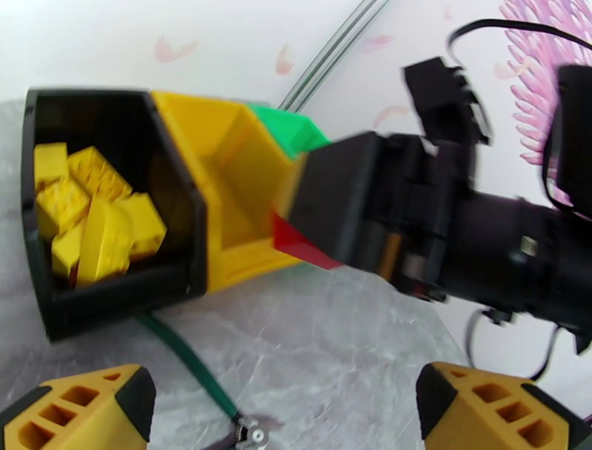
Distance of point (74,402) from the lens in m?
0.062 m
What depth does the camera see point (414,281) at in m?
0.121 m
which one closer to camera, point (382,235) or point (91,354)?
point (382,235)
